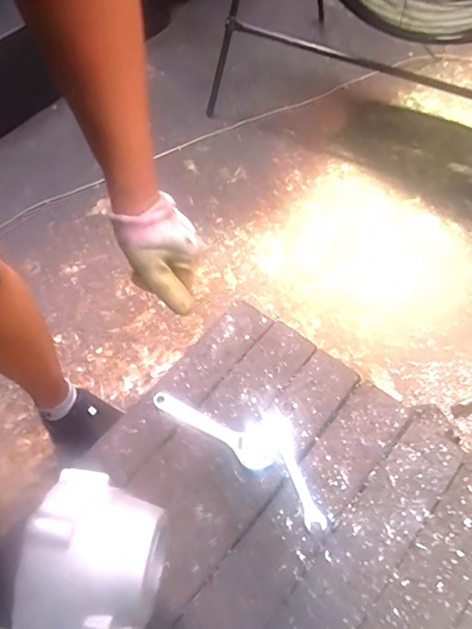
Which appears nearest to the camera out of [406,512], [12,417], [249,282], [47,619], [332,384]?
[47,619]

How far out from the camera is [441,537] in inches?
24.91

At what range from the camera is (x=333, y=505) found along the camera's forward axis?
0.655m

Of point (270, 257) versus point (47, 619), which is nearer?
point (47, 619)

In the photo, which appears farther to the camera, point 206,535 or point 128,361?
point 128,361

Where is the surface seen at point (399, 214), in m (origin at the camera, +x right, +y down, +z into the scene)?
(0.423, -0.259, 1.264)

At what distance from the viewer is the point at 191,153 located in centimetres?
134.8

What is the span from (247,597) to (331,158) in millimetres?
1063

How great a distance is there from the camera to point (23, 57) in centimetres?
143.8

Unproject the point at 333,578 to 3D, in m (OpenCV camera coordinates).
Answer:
(0.119, 0.325, 0.606)

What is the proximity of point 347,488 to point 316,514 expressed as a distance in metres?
0.055

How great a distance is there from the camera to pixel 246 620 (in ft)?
1.917

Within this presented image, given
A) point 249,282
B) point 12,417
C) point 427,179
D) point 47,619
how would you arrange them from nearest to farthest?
point 47,619 < point 12,417 < point 249,282 < point 427,179

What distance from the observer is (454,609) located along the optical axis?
1.929ft

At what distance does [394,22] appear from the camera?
111.7cm

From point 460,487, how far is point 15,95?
1558mm

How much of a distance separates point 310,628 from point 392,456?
0.241 meters

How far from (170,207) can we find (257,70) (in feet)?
3.578

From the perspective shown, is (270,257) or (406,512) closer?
(406,512)

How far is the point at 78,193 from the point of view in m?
1.308

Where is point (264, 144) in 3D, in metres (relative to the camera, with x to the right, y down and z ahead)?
(0.080, -0.477, 1.359)

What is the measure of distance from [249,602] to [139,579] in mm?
201

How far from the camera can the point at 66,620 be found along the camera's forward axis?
0.450 m
